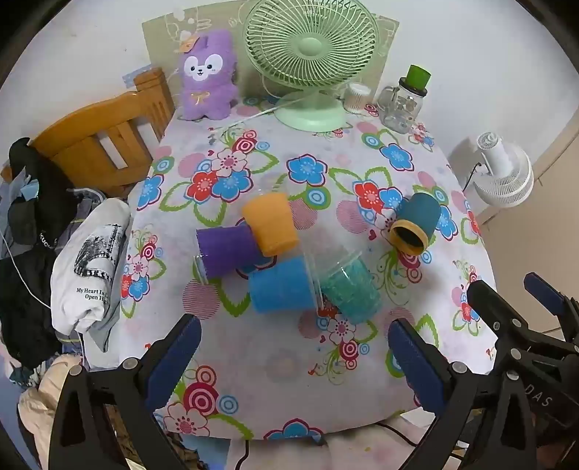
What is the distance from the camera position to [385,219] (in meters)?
0.367

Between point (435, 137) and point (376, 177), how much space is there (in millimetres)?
519

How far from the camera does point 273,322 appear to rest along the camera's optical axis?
0.931ft

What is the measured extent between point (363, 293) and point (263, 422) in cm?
21.7

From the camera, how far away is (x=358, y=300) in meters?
0.253

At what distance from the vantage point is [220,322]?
279 mm

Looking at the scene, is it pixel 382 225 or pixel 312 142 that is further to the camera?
pixel 312 142

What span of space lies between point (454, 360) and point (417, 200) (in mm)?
284

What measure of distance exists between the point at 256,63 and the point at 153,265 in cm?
38.0

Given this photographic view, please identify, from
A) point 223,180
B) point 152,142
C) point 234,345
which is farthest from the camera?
point 152,142

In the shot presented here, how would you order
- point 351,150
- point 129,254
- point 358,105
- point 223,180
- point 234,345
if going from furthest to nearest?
point 358,105, point 351,150, point 223,180, point 129,254, point 234,345

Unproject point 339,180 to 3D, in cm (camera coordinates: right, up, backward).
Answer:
(9.1, 10.0, -39.8)

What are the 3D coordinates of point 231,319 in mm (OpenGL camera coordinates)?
(-79, -113, -282)

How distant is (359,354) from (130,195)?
723mm

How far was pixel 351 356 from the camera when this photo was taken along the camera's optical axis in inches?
10.49

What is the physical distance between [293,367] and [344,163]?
1.204 ft

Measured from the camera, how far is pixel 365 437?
8.09 inches

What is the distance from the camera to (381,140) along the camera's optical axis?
46.7cm

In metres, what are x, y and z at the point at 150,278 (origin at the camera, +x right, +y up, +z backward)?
(-0.217, -0.063, -0.297)

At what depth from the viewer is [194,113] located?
1.455ft

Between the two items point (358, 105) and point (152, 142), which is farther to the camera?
point (152, 142)

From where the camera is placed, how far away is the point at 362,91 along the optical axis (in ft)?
1.480

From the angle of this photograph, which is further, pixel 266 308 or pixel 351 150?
pixel 351 150
